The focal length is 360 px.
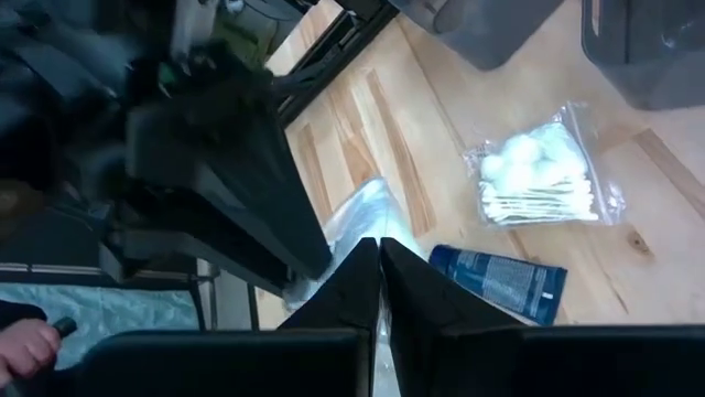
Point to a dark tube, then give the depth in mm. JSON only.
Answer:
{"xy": [501, 275], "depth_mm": 284}

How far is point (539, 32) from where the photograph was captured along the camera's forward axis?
0.32m

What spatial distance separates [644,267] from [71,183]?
322 millimetres

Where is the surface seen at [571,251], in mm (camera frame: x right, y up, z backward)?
(165, -42, -266)

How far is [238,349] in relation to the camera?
3.5 cm

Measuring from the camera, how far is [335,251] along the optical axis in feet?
0.47

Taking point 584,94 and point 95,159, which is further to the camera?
point 584,94

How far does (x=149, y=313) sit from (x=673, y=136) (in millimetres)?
2460

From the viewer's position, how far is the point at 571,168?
10.23 inches

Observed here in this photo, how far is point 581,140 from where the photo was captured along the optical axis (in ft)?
0.89

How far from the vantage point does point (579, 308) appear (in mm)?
254

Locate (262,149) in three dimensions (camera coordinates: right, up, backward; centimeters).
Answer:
(-3.3, 1.8, -13.6)

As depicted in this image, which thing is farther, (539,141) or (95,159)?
(539,141)

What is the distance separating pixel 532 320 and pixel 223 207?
0.815 ft

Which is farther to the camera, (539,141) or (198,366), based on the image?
(539,141)

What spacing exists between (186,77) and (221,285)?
247.0 cm

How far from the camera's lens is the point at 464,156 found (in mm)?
349

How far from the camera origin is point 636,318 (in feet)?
0.76
